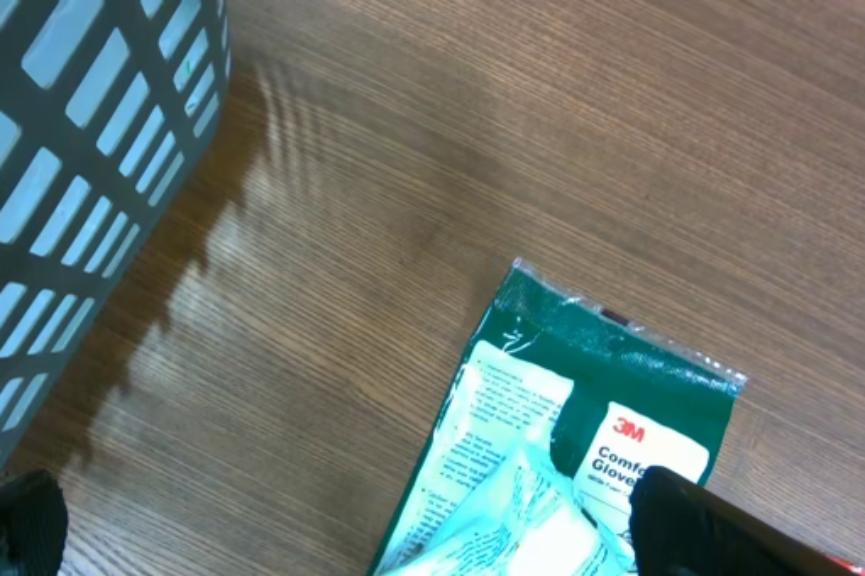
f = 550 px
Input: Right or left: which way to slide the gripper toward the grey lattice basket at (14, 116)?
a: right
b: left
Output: b: left
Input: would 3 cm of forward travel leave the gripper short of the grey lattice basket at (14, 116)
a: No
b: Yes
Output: b: Yes
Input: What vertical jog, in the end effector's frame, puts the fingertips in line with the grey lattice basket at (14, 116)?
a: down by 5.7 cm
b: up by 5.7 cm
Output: b: up by 5.7 cm
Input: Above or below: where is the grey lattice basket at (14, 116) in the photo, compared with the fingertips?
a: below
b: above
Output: b: above
